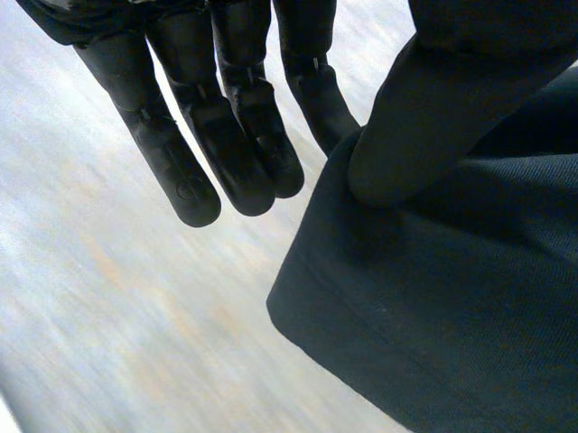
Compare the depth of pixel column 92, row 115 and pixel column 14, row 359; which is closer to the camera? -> pixel column 14, row 359
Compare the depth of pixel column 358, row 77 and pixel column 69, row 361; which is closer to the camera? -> pixel column 69, row 361
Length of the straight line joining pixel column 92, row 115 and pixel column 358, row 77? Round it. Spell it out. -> forty-eight centimetres
